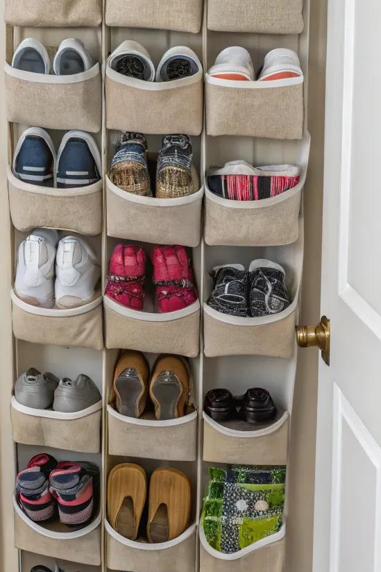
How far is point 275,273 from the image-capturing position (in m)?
1.75

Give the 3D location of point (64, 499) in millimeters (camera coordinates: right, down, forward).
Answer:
(-255, 428, 1837)

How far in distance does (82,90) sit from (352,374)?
78cm

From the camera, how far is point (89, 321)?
177 cm

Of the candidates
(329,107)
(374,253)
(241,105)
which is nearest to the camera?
(374,253)

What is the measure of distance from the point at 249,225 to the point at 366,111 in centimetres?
59

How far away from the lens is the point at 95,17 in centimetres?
164

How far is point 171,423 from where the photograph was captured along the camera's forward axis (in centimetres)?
181

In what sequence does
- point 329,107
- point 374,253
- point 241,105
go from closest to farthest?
point 374,253 < point 329,107 < point 241,105

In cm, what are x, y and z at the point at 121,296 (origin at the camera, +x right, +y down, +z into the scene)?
(-13, 2, 174)

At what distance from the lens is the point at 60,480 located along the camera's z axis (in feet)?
6.04

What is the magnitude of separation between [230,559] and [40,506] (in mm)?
399

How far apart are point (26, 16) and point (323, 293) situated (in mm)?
755

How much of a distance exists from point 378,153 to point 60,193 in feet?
2.60

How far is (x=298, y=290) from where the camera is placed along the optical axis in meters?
1.77

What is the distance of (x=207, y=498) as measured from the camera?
1.86m

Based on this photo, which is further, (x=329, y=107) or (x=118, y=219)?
(x=118, y=219)

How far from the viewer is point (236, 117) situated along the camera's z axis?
1.63 metres

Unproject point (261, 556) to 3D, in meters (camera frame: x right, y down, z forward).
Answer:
(0.14, 0.54, 1.87)

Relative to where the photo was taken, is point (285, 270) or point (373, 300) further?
point (285, 270)

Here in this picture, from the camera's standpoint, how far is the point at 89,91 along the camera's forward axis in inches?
65.3

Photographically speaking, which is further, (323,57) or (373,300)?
(323,57)

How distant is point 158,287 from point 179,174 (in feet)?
0.78
